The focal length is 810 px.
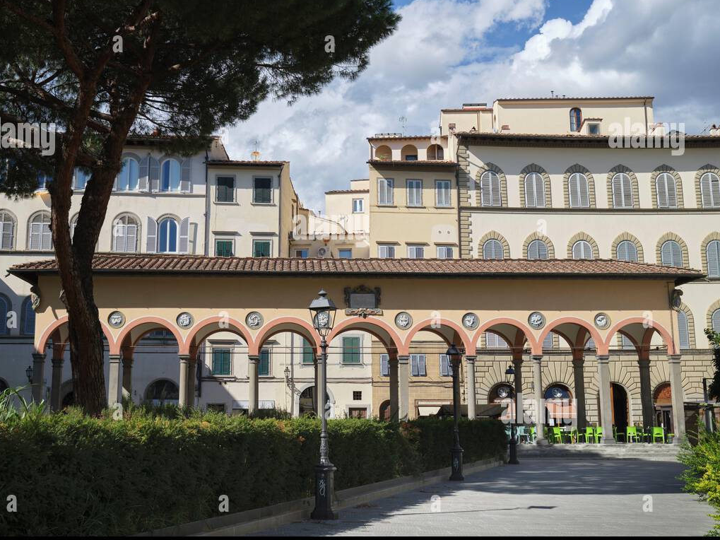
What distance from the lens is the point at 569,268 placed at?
27.6m

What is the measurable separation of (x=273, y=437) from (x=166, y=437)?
8.94 ft

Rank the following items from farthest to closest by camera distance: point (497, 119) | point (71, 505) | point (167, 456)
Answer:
1. point (497, 119)
2. point (167, 456)
3. point (71, 505)

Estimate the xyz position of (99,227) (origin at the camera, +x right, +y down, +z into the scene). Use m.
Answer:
(-4.38, -0.72, 13.44)

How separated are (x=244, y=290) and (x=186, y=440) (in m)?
16.6

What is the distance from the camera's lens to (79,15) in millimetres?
13172

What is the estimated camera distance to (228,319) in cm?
2568

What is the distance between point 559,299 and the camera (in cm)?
2729

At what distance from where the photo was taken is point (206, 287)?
1008 inches

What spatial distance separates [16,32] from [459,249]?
30396mm

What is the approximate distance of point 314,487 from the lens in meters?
12.2

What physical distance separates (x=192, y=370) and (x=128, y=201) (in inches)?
629

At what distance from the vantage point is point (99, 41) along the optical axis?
1381 cm

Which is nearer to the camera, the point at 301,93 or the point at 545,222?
the point at 301,93

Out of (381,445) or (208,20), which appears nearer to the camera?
(208,20)

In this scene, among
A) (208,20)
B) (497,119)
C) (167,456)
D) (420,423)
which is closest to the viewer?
(167,456)

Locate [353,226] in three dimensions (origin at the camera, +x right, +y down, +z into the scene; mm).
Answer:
(-466, -3127, 58273)

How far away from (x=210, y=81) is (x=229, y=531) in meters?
8.52

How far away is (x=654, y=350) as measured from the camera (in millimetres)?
40472

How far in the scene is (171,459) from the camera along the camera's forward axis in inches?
350

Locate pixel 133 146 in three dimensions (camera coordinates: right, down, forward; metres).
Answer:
(-11.16, -6.06, 39.40)
